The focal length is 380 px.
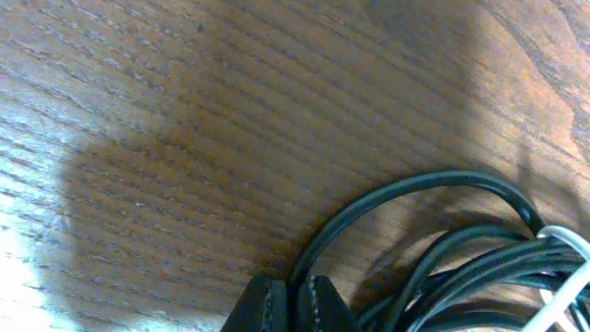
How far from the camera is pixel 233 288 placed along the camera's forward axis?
0.094 metres

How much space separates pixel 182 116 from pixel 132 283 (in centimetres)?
4.0

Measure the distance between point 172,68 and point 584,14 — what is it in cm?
11.6

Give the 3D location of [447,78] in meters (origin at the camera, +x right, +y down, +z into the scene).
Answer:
(0.040, -0.023, 0.100)

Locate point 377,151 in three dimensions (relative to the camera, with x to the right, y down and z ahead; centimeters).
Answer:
(2.1, -0.4, 9.9)

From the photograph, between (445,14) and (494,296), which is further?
(494,296)

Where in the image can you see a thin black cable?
(399,187)

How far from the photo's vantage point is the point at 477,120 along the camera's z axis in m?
0.106

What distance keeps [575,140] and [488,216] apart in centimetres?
3.9

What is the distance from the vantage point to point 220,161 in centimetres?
8.6

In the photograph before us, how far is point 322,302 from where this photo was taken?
8.0 cm

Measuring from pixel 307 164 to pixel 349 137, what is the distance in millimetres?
13

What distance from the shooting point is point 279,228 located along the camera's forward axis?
0.310 feet

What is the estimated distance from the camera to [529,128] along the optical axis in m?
0.113

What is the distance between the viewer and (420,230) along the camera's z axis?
10.8 cm

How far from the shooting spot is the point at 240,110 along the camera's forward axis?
0.085 m

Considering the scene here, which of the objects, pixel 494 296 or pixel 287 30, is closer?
pixel 287 30
